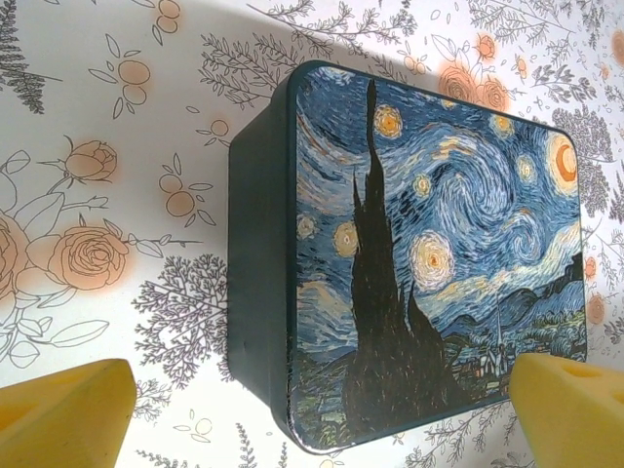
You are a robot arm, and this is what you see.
- How far off is point [313, 368] from whoever took this picture?
A: 24.9 cm
B: 11.8 cm
- B
- Could you check which is nearer to the camera, point [491, 403] or point [588, 43]?
A: point [588, 43]
B: point [491, 403]
- B
- what is distance of the swirly blue-and-yellow painted dark box at [428, 244] to the camera
A: 14.5 cm
B: 6.7 cm
C: 4.5 cm
D: 9.8 cm
- A
- depth check: point [306, 301] vs point [129, 308], which is farther
A: point [306, 301]
B: point [129, 308]
- B
- Please tell me the depth of point [518, 370] as seen from the camera.
A: 2.0 cm
B: 4.3 cm
C: 9.1 cm
- C
- Tell me how far it is between point [129, 308] and the swirly blue-and-yellow painted dark box at [428, 244].
A: 5.8 cm
B: 2.7 cm
C: 1.2 cm
D: 12.7 cm
- D
- Distance of point [518, 370] relative to point [372, 246]?
A: 5.8 cm
B: 12.2 cm
- A
